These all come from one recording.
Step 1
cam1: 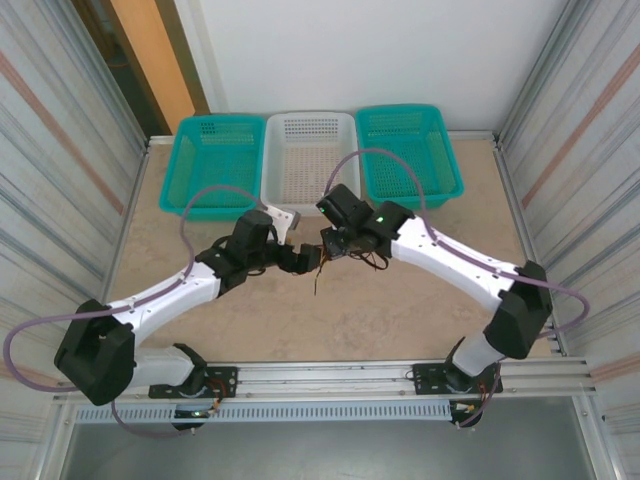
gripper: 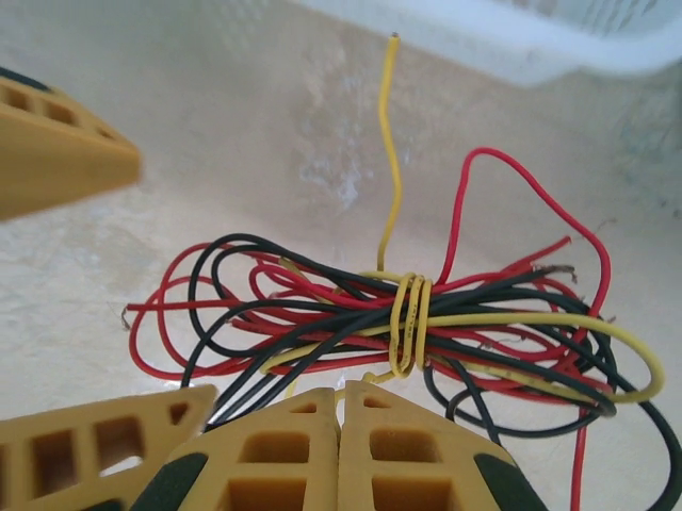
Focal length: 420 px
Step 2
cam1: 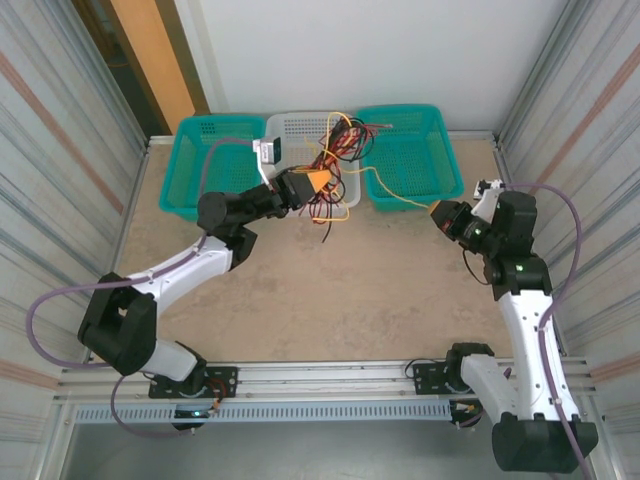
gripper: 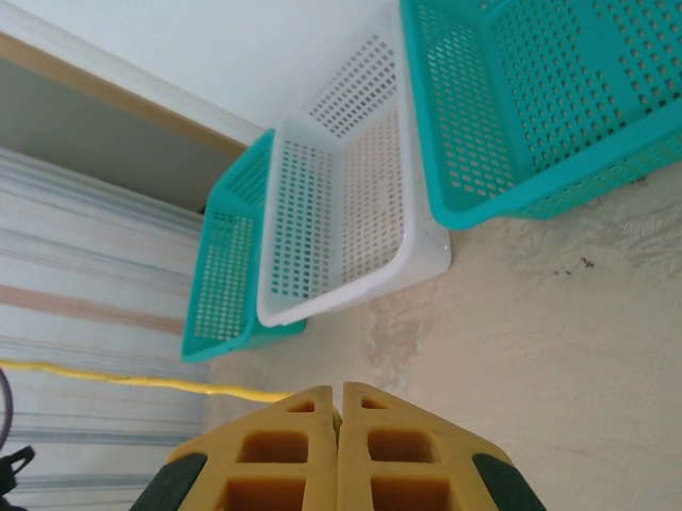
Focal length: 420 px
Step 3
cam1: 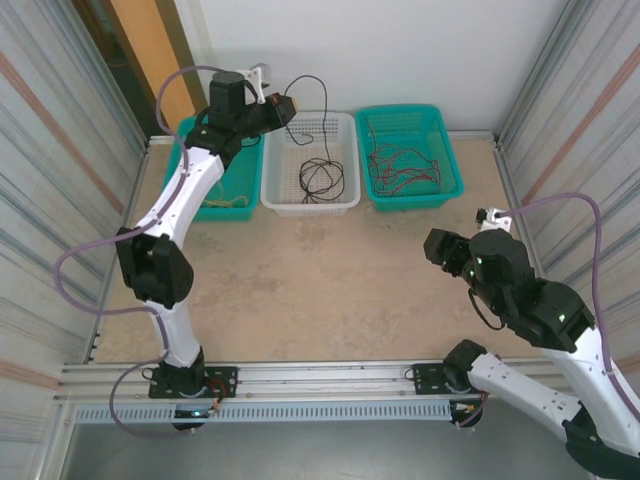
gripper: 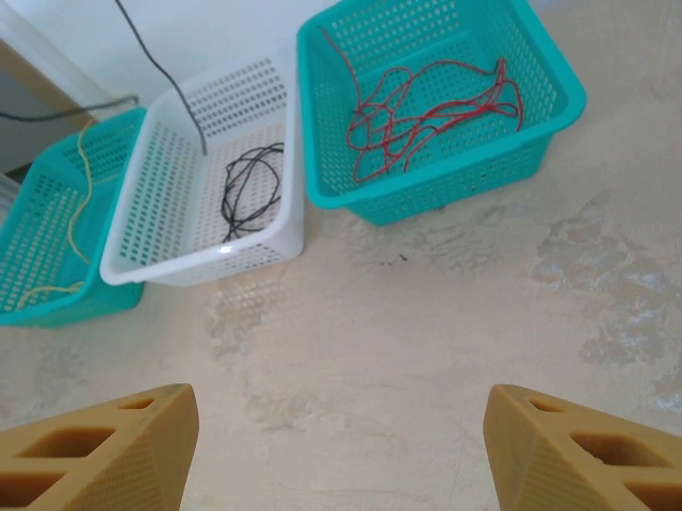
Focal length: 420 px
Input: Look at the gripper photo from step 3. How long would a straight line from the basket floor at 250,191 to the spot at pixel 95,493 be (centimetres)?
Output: ~58.0 cm
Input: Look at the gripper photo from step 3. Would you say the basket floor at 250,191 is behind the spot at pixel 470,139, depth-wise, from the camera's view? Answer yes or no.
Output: yes
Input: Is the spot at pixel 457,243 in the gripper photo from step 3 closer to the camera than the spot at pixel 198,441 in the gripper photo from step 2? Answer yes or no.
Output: no
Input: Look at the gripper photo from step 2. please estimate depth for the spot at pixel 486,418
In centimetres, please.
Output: ~36.0 cm
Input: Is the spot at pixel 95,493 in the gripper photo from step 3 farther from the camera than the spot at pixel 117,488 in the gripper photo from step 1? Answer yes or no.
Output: no
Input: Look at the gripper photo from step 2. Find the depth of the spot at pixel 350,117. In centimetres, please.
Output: ~62.8 cm
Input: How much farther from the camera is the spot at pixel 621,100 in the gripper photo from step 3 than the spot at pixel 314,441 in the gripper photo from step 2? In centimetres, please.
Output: 38.2 cm
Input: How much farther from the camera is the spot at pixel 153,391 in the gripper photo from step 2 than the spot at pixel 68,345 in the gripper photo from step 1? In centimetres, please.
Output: 55.8 cm
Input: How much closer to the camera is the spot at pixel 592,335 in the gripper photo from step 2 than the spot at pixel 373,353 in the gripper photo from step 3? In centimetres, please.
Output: 11.6 cm
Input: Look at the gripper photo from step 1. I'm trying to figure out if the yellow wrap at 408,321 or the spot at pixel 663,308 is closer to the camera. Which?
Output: the yellow wrap at 408,321
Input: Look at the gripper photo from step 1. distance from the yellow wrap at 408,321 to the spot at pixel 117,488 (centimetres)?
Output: ~9.0 cm
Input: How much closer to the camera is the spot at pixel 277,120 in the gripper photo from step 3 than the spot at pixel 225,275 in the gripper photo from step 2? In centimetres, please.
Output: 12.4 cm
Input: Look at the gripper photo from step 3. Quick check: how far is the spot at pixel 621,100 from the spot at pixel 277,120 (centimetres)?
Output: ~46.3 cm
